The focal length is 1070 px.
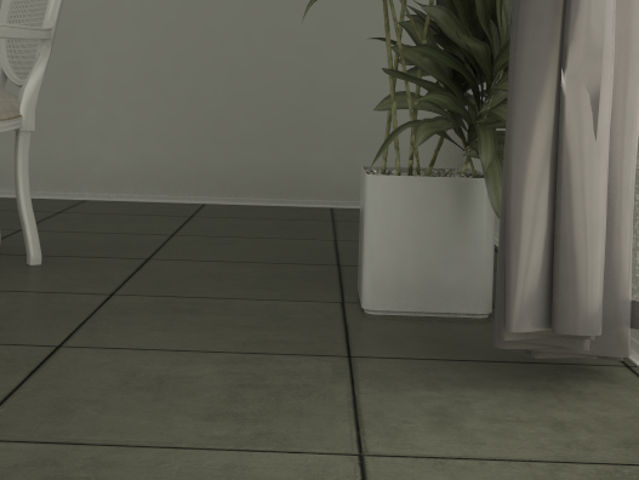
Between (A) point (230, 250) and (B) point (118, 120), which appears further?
(B) point (118, 120)

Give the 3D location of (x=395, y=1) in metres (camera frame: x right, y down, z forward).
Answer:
(0.37, -1.15, 5.11)

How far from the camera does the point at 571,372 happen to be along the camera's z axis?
7.34 ft

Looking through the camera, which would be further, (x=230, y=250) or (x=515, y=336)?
(x=230, y=250)

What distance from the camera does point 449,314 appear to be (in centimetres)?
274

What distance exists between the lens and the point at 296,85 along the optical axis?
5.16 meters

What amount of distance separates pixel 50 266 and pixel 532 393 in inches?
68.7

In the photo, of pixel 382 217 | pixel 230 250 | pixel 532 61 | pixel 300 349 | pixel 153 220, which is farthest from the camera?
pixel 153 220

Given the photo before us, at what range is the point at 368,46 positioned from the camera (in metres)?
5.14

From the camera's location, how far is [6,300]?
109 inches

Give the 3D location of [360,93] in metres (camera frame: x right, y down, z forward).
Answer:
(0.20, -0.71, 5.17)

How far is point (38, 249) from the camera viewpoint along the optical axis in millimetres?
3308

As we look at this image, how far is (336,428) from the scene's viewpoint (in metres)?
1.82

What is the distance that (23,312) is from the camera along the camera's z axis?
263 centimetres

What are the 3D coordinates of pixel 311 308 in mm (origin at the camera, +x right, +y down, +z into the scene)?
(-22, 174, 2791)

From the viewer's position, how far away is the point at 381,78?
203 inches

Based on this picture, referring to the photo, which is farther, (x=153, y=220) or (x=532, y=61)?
(x=153, y=220)

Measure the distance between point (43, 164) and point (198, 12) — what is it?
1.07 m

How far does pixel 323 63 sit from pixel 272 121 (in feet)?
1.24

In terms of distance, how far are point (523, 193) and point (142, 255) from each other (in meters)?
1.83

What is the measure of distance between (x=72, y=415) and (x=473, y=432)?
672mm

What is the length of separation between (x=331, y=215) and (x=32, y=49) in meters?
1.89

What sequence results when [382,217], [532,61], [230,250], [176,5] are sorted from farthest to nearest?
[176,5] > [230,250] > [382,217] > [532,61]
